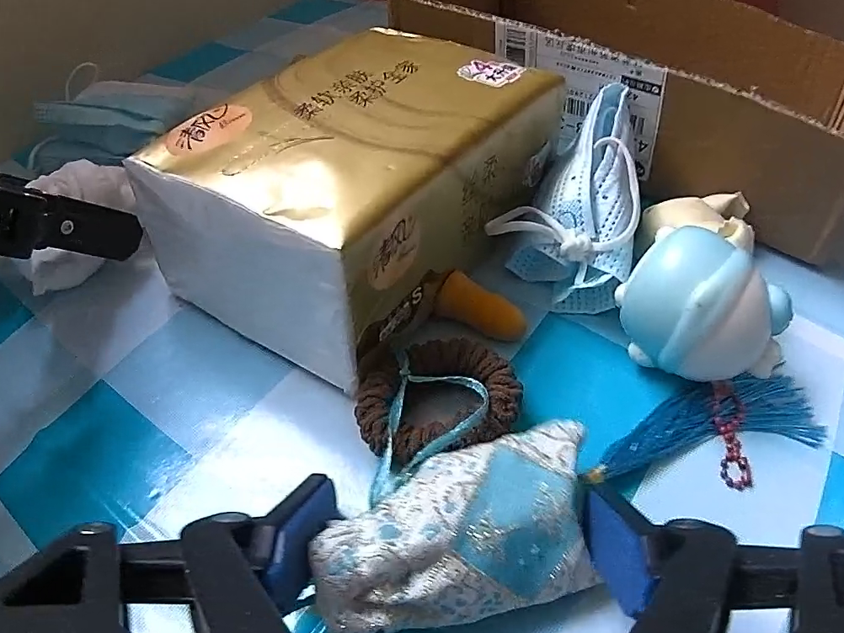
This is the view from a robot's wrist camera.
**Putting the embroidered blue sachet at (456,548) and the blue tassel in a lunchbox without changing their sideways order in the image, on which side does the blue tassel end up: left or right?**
Right.

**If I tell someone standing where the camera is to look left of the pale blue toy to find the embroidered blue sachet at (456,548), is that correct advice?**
Yes.

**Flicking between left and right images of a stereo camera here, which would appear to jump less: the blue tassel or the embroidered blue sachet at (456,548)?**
The blue tassel.

